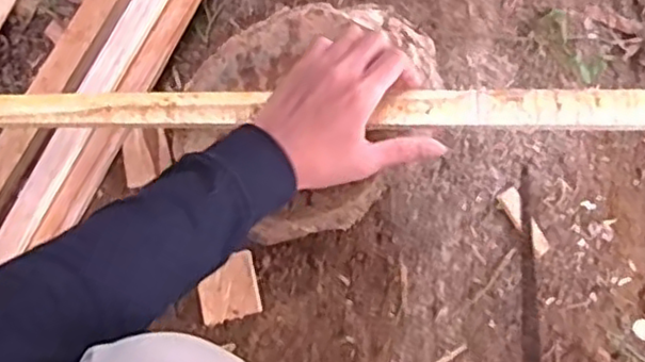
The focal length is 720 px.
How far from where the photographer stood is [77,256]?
42.7 centimetres

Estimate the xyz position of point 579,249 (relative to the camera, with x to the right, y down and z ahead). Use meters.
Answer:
(0.274, 0.072, 0.773)

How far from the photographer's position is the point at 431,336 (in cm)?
74.0

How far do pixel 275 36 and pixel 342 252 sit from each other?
0.241 metres

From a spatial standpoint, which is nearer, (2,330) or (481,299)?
(2,330)

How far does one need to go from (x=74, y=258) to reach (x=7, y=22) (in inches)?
22.21

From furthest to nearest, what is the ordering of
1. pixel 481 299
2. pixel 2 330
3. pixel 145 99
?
1. pixel 481 299
2. pixel 145 99
3. pixel 2 330

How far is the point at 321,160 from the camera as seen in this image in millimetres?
514

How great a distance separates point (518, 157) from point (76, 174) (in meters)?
0.465

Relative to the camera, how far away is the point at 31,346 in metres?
0.375

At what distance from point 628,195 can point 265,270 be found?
1.406 feet

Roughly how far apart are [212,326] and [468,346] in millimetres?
256

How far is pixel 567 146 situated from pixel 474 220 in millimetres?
145

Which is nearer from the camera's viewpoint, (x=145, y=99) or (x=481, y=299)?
(x=145, y=99)

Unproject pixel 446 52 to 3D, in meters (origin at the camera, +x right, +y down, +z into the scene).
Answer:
(0.131, -0.136, 0.750)

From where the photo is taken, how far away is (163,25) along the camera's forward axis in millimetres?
754

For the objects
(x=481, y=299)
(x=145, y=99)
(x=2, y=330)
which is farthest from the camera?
(x=481, y=299)

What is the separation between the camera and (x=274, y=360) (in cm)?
71.9

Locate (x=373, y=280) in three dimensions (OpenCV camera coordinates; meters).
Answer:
(0.051, 0.097, 0.728)

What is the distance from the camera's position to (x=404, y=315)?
73.2 cm

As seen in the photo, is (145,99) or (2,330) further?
(145,99)

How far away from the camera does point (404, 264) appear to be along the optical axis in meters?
0.732

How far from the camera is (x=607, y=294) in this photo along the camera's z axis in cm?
78.3
